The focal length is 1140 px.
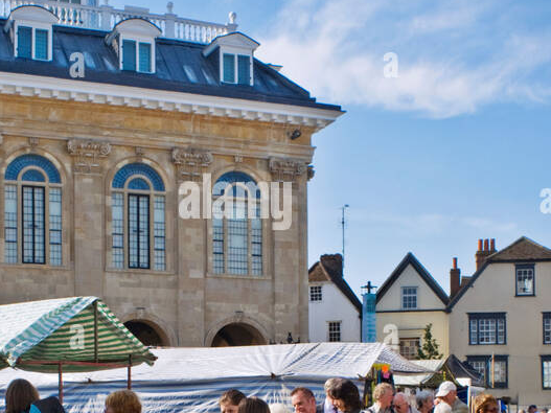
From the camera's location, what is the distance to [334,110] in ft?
130

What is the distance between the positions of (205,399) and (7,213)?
53.3ft

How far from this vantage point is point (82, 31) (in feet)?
128

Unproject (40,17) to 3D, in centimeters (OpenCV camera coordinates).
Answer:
(-773, -621, 3727)

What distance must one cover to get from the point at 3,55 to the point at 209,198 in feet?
26.8

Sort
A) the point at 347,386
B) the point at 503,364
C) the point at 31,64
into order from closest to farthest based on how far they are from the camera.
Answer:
the point at 347,386
the point at 31,64
the point at 503,364

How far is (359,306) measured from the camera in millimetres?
62785

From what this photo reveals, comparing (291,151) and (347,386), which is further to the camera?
(291,151)

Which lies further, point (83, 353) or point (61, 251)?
point (61, 251)

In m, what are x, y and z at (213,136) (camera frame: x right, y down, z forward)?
(-2.10, -2.37, 38.51)

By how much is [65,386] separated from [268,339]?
52.6 ft

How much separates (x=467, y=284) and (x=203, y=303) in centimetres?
2598

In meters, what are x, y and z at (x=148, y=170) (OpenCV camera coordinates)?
(-4.24, -1.19, 37.95)

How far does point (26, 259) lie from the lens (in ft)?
118

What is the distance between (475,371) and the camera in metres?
53.6

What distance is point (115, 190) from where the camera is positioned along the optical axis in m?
37.3

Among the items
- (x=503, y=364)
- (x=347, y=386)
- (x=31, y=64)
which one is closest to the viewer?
(x=347, y=386)

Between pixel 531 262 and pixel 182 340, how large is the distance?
27.1m

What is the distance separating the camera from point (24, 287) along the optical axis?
35.6 metres

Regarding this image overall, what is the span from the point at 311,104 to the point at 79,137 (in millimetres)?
8193

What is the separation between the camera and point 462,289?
60547mm

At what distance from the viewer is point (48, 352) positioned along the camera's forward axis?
12435mm

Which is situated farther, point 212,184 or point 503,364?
point 503,364
